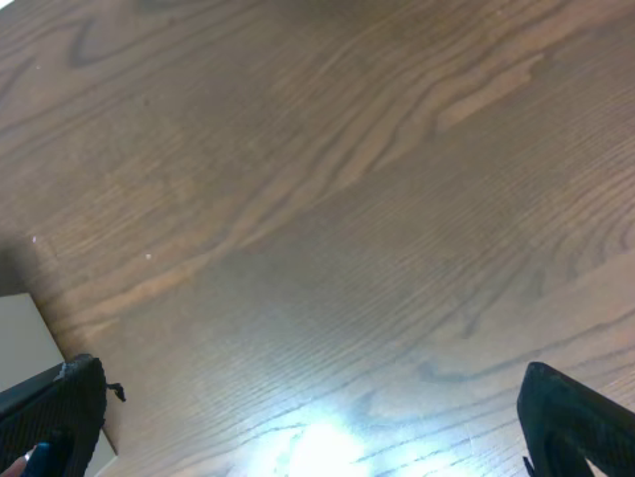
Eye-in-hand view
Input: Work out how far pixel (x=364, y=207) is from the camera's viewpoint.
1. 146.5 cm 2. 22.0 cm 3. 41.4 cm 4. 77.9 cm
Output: 3
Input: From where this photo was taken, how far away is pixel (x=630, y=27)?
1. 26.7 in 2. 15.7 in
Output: 2
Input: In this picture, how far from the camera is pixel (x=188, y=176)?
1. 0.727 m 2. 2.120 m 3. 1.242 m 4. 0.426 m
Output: 4
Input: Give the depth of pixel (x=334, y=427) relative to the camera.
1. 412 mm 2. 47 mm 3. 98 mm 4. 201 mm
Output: 1
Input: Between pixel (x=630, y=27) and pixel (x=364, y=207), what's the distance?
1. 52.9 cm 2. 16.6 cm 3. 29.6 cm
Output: 3
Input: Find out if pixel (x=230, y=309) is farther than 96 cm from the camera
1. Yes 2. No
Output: 2
